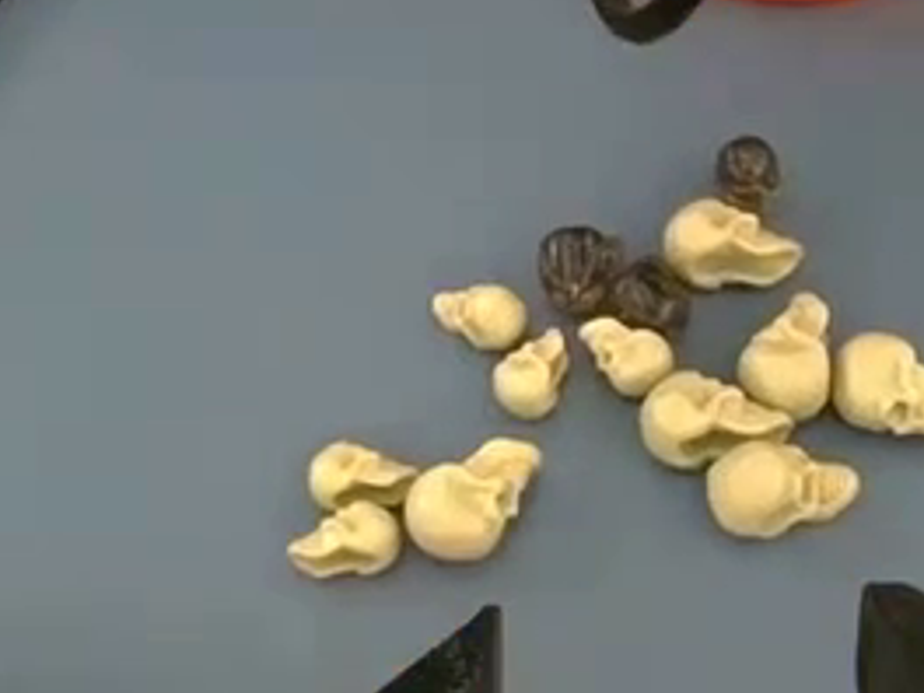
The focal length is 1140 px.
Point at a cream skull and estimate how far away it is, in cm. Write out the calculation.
Location: (722, 246)
Endpoints: (668, 222), (781, 278)
Apparent span = sqrt((781 - 668)**2 + (278 - 222)**2) = 126 px
Real span ~ 3.3 cm
Distance = focal length * real span / apparent span = 1140 * 3.3 / 126 = 29.9 cm
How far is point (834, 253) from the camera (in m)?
0.301
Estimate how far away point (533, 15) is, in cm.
35.0
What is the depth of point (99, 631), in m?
0.253
